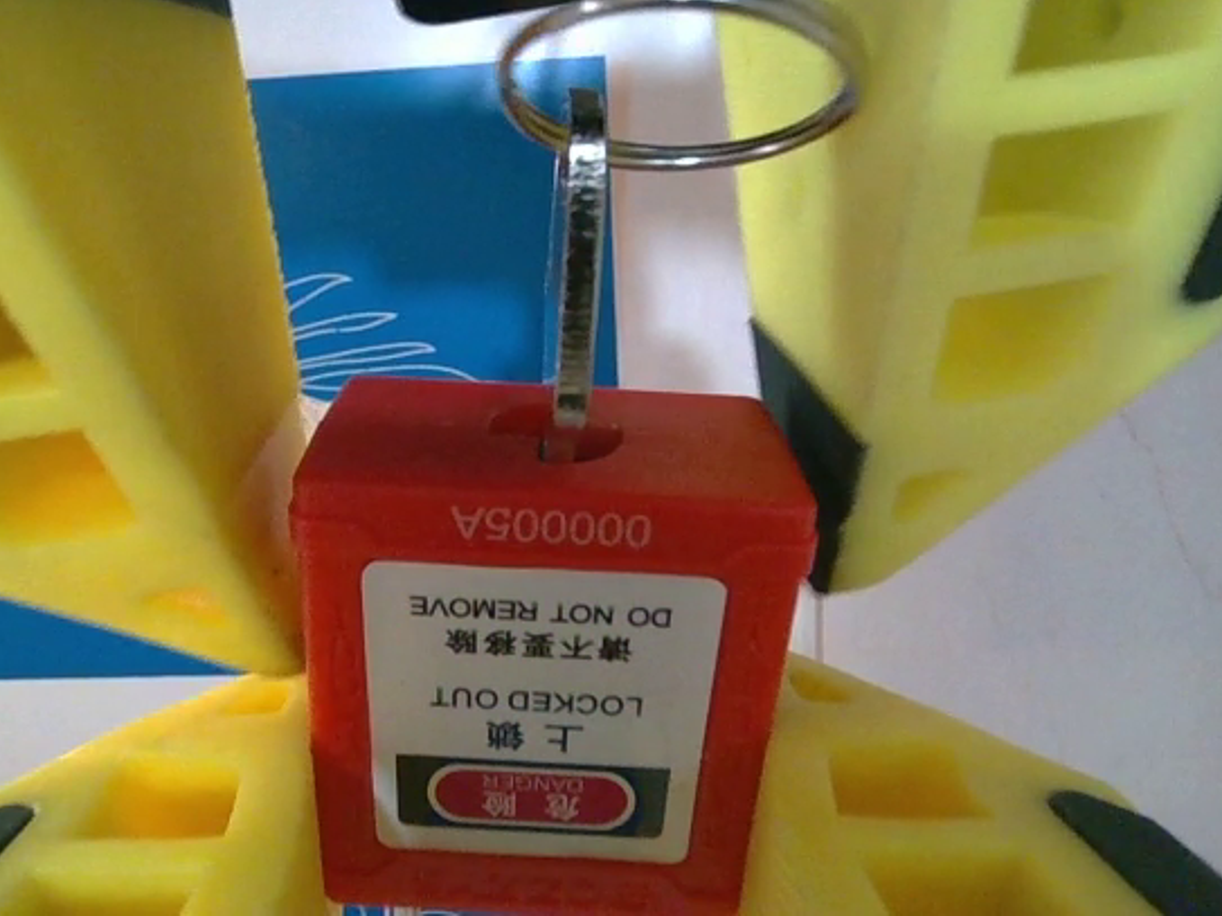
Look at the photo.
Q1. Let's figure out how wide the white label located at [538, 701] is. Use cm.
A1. 2.6cm.

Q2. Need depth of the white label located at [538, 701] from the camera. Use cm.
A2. 6.9cm.

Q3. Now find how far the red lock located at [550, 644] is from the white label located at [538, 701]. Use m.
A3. 0.005m.

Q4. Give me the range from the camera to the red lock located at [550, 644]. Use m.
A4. 0.067m.

